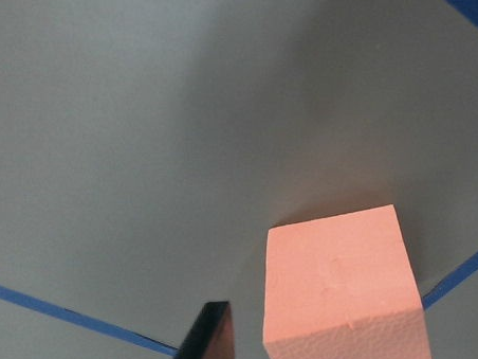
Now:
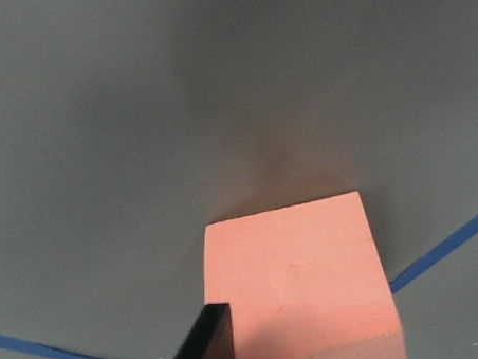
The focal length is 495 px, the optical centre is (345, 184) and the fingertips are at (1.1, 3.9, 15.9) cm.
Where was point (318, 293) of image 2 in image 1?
[356, 280]
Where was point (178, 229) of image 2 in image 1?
[246, 231]
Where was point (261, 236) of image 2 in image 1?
[313, 237]
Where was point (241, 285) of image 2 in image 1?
[295, 274]
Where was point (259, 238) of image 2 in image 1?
[310, 239]
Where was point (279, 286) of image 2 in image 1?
[325, 274]
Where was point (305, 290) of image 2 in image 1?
[345, 277]
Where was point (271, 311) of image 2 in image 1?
[317, 292]
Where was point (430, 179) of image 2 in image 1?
[456, 199]
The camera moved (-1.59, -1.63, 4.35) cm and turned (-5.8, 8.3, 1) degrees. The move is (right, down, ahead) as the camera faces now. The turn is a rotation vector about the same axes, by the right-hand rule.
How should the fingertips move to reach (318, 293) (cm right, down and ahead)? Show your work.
In image 1: (356, 280)
Lens distortion: small
With the camera's turn undone = (356, 280) rotated by (5.8, -8.3, -1) degrees = (286, 230)
Disparity in y = 230 - 293 = -63 px
Pixels from centre = 230 - 184 = 46 px
Depth = (focal length · move down - pixels from centre · move ahead) / disparity = (495 · (-1.63) - 46 · 4.35) / (-63) = (-806.85 - 200.1) / (-63) = -1006.95 / (-63) = 16.0 cm
Right of the camera = (x - centre x) · depth / focal length = (318 - 345) · 16.0 / 495 = -0.9 cm
Down from the camera = (y - centre y) · depth / focal length = (293 - 184) · 16.0 / 495 = 3.5 cm
Offset = (right, down, depth) - fingertips = (-0.9, 3.5, 16.0) - (1.1, 3.9, 15.9) = (-2.0, -0.4, 0.1) cm
Would closing now pinch that exact spot? yes
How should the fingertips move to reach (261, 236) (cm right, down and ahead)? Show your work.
In image 1: (313, 237)
Lens distortion: small
With the camera's turn undone = (313, 237) rotated by (5.8, -8.3, -1) degrees = (241, 188)
Disparity in y = 188 - 236 = -48 px
Pixels from centre = 188 - 184 = 4 px
Depth = (focal length · move down - pixels from centre · move ahead) / disparity = (495 · (-1.63) - 4 · 4.35) / (-48) = (-806.85 - 17.4) / (-48) = -824.25 / (-48) = 17.2 cm
Right of the camera = (x - centre x) · depth / focal length = (261 - 345) · 17.2 / 495 = -2.9 cm
Down from the camera = (y - centre y) · depth / focal length = (236 - 184) · 17.2 / 495 = 1.8 cm
Offset = (right, down, depth) - fingertips = (-2.9, 1.8, 17.2) - (1.1, 3.9, 15.9) = (-4.0, -2.1, 1.3) cm
Would closing now pinch that exact spot? no
